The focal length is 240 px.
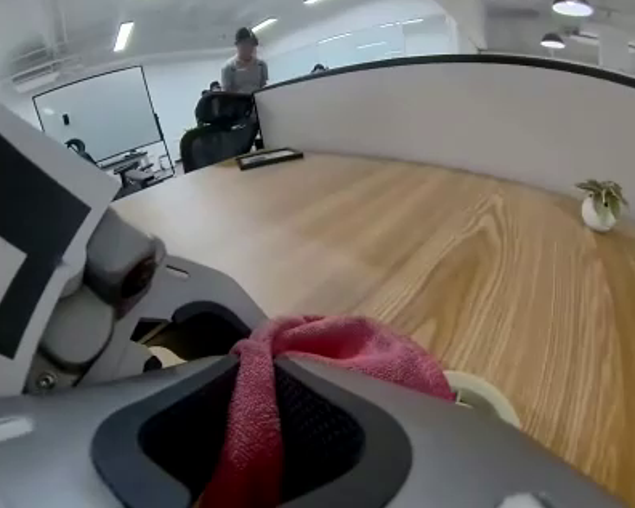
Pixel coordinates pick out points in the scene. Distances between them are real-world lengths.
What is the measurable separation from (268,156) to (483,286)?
0.71 metres

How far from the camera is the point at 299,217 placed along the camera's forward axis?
389 millimetres

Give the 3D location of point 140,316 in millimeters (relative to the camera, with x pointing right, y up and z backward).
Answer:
(-74, -28, -83)

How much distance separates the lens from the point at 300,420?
0.276 feet

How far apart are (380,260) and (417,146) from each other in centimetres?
44.5

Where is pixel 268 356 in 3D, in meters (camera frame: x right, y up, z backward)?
(-0.021, -0.049, -0.107)

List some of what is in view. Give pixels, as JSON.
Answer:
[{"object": "cloth", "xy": [377, 345]}]

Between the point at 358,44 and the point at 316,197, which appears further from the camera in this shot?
the point at 358,44

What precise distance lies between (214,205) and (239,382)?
1.451 ft

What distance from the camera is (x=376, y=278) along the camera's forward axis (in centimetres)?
25.5

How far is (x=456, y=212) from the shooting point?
36.2cm

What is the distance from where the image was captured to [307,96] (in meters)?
0.70

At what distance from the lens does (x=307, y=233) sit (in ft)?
1.13

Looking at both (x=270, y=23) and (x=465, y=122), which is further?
(x=270, y=23)

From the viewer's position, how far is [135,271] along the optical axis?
68 millimetres

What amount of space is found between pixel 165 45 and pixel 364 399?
6623 mm

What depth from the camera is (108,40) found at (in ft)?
7.89

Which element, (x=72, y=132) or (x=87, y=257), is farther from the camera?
(x=72, y=132)
